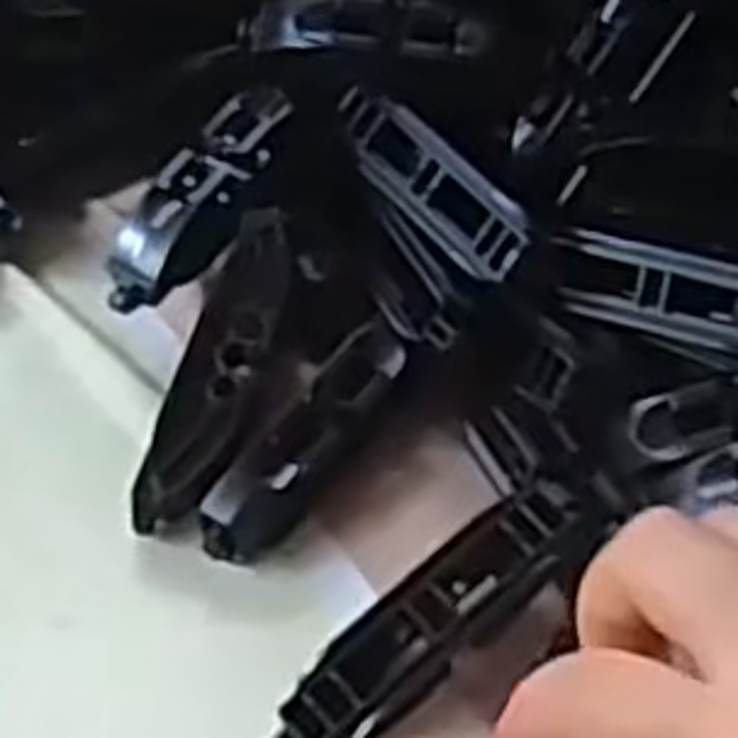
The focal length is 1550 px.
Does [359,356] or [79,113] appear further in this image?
[79,113]

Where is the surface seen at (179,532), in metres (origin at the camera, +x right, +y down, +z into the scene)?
(-0.043, 0.037, 0.362)

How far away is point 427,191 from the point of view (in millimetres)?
378

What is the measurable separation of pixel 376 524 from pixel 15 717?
88mm

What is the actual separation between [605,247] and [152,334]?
0.380ft

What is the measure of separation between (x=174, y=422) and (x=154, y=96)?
9.9cm

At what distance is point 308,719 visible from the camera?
0.326 m

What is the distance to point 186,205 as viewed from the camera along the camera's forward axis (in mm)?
378

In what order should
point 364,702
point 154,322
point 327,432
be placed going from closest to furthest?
point 364,702, point 327,432, point 154,322

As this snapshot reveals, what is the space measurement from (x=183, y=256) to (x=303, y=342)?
3.6 cm

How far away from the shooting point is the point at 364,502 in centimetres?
37.0

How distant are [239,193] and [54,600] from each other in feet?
0.354

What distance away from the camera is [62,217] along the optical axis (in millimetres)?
418

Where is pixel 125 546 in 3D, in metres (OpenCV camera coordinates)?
(-0.054, 0.039, 0.360)

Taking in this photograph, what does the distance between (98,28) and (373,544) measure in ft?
0.513

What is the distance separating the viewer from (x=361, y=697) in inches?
12.82

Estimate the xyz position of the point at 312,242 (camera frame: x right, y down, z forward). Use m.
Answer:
(-0.014, -0.032, 0.392)

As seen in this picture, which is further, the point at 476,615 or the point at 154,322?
the point at 154,322

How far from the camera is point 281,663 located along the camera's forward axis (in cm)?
34.2

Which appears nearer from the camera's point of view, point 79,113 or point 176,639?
point 176,639

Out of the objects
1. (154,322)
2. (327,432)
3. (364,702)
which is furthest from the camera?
(154,322)

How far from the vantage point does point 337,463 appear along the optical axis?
0.370 metres

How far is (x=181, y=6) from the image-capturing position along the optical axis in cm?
41.2
